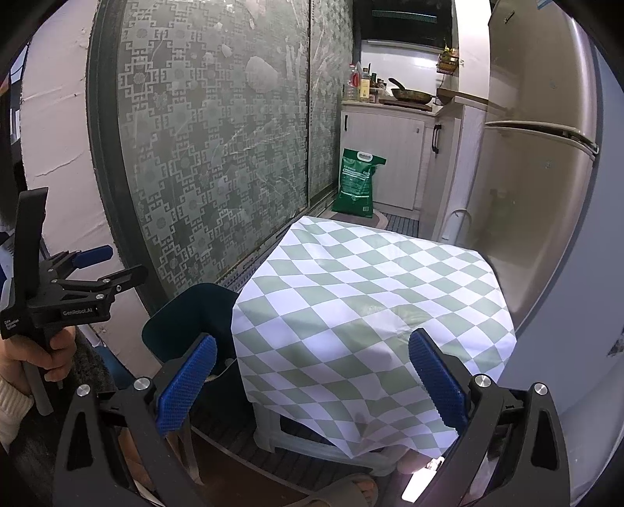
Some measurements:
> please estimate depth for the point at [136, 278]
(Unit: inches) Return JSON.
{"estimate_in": 6.7}
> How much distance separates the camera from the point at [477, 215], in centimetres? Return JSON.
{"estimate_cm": 43.1}
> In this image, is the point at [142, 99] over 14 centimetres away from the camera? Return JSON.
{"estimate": true}
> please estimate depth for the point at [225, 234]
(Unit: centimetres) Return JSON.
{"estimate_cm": 73.3}
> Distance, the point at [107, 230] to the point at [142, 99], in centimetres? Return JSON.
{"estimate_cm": 28.5}
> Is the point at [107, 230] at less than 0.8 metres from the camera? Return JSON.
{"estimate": true}
